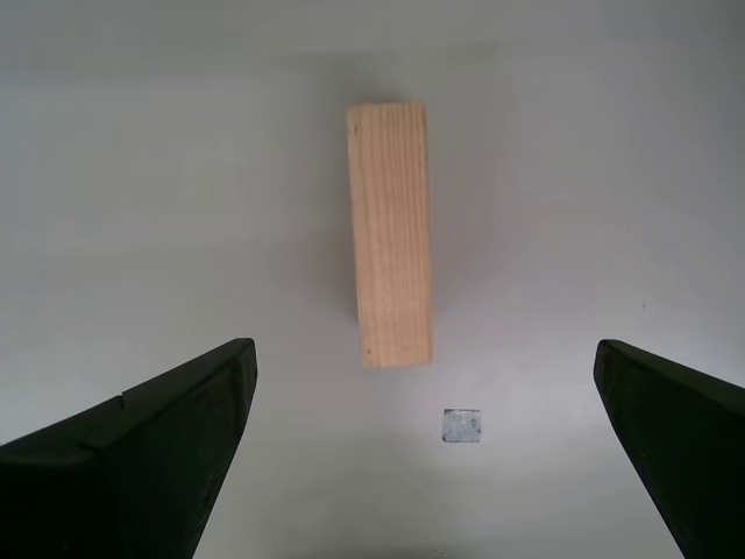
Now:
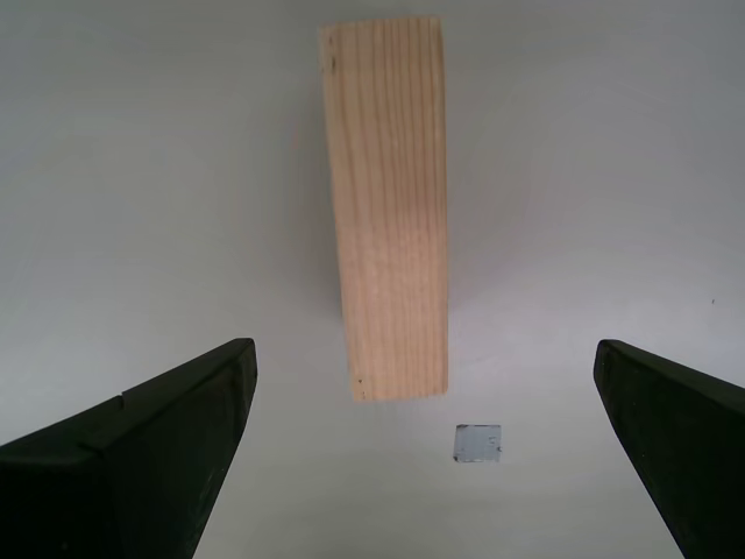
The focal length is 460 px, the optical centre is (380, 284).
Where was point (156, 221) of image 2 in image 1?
[213, 240]
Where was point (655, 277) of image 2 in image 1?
[598, 288]
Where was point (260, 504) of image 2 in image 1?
[280, 478]
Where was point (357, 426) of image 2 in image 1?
[363, 409]
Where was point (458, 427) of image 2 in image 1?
[445, 412]
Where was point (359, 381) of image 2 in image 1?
[367, 351]
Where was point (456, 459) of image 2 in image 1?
[444, 439]
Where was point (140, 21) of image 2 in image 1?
[214, 97]
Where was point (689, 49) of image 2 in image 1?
[609, 119]
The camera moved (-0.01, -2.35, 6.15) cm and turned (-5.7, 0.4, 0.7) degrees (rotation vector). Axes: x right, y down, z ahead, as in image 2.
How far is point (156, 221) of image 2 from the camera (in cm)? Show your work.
In image 1: (213, 240)
Lens distortion: small
Corrected for the turn = (213, 240) rotated by (5.7, -0.4, -0.7) degrees = (206, 195)
Shift in x = 206 - 156 = 50 px
Pixels from centre = 206 - 380 = -174 px
Depth = (focal length * move right - pixels from centre * move ahead) / shift = (460 * (-0.01) - (-174) * 6.15) / 50 = (-4.6 - (-1070.1)) / 50 = 1065.5 / 50 = 21.3 cm
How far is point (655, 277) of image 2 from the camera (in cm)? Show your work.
In image 1: (598, 288)
Lens distortion: small
Corrected for the turn = (598, 288) rotated by (5.7, -0.4, -0.7) degrees = (595, 240)
Shift in x = 595 - 655 = -60 px
Pixels from centre = 595 - 380 = 215 px
Depth = (focal length * move right - pixels from centre * move ahead) / shift = (460 * (-0.01) - 215 * 6.15) / (-60) = (-4.6 - 1322.25) / (-60) = -1326.85 / (-60) = 22.1 cm
